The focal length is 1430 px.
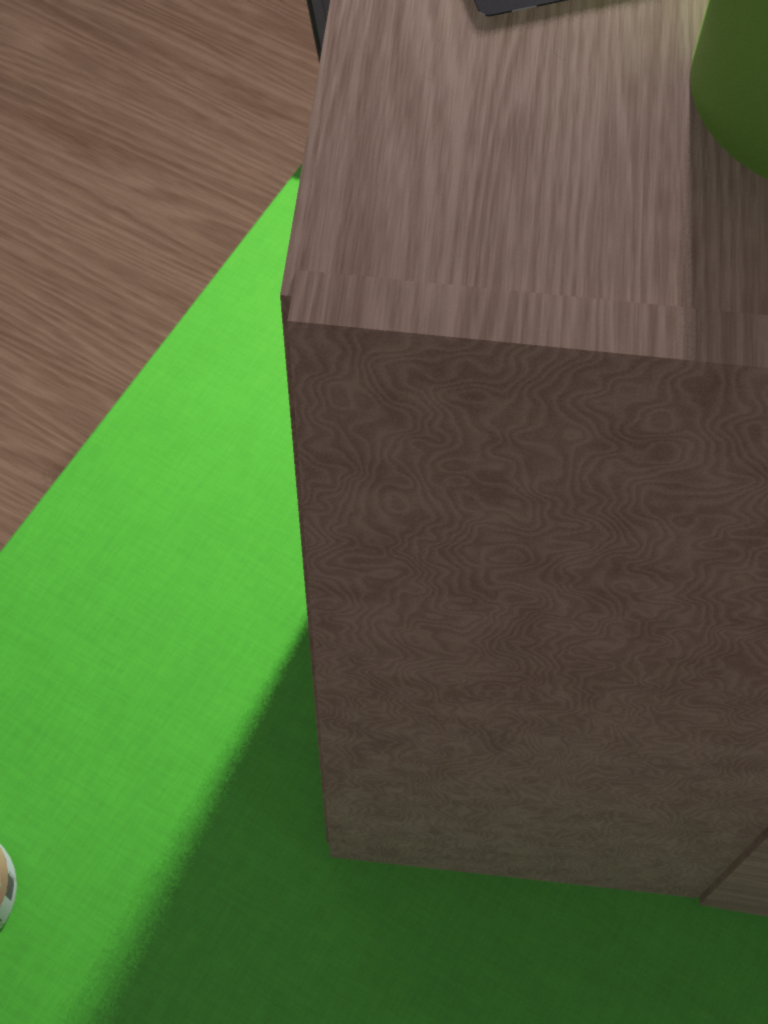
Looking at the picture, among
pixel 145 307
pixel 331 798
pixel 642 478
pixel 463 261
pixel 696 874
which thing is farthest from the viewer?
pixel 145 307

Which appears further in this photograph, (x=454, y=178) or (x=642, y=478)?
(x=642, y=478)

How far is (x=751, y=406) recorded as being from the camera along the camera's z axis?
419 mm

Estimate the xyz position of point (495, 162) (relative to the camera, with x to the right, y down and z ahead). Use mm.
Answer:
(34, -106, 433)

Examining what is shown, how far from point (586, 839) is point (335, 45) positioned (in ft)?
1.805

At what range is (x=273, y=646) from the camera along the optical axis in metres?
1.039

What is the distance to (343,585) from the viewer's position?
0.565 meters

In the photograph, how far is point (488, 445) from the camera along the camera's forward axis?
456 mm

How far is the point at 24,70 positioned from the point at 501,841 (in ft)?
5.464

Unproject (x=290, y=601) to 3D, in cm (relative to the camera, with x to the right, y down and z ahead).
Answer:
(-6.9, 6.6, 105.5)

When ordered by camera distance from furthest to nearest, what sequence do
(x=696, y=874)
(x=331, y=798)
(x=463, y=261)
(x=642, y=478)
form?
(x=696, y=874)
(x=331, y=798)
(x=642, y=478)
(x=463, y=261)

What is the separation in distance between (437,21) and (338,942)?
658 millimetres

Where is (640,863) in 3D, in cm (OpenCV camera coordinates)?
(16.1, 22.0, 89.7)

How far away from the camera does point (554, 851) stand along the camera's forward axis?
2.931 feet

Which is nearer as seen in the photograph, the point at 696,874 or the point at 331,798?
the point at 331,798

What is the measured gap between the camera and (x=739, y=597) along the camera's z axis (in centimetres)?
53.6

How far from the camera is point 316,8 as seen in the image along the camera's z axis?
3.564 ft

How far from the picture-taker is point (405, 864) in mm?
966

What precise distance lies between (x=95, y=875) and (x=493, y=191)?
0.672 metres

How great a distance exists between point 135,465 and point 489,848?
1.348 feet

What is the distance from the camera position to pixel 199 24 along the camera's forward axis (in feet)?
7.259

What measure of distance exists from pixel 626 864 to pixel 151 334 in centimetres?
123.9
